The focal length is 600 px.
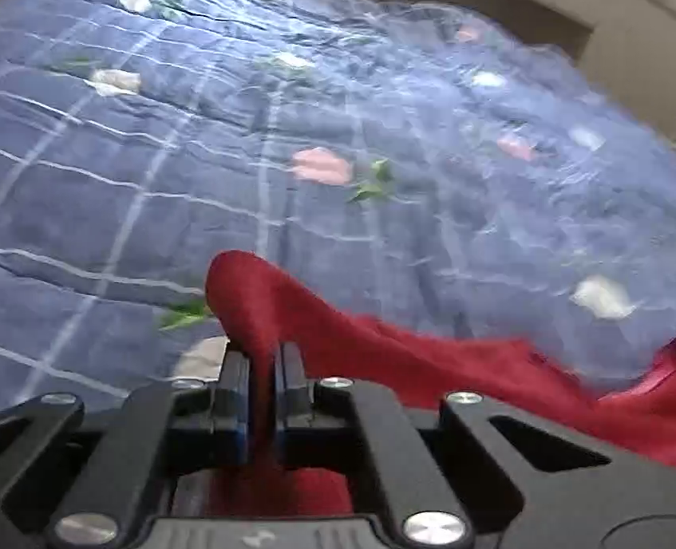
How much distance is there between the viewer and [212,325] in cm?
23.7

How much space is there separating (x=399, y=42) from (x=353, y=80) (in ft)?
0.893

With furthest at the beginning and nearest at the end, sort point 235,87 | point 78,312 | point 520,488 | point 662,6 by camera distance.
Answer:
point 662,6
point 235,87
point 78,312
point 520,488

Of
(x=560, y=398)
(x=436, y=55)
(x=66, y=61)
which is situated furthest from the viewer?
(x=436, y=55)

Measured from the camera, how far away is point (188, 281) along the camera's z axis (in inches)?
9.92

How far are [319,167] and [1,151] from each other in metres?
0.202

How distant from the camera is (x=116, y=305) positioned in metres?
0.225

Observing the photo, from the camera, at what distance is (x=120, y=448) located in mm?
79

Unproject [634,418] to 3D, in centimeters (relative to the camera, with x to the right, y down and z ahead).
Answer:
(13.5, 6.7, 24.0)

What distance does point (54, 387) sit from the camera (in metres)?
0.183

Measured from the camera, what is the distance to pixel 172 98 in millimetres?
400

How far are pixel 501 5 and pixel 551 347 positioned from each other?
60.82 inches

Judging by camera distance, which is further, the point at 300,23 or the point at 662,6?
the point at 662,6

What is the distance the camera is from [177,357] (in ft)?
0.713

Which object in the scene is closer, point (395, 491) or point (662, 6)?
point (395, 491)

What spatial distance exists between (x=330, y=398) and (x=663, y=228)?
54.1 centimetres

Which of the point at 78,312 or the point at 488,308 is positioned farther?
the point at 488,308

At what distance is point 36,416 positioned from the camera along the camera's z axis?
8.4cm

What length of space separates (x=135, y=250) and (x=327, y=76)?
1.217 feet

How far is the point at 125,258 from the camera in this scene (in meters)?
0.248

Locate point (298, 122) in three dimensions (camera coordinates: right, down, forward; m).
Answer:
(-0.029, -0.116, 0.441)

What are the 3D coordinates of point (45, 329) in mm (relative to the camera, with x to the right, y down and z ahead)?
(-107, 22, 200)

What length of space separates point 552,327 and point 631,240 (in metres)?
0.206
